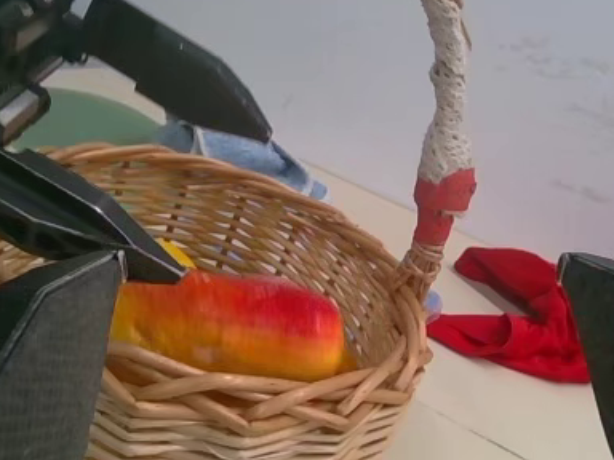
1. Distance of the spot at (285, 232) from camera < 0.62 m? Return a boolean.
true
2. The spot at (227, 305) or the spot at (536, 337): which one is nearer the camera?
spot at (227, 305)
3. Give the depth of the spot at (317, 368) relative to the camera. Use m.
0.241
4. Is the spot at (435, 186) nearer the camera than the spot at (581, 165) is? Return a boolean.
true
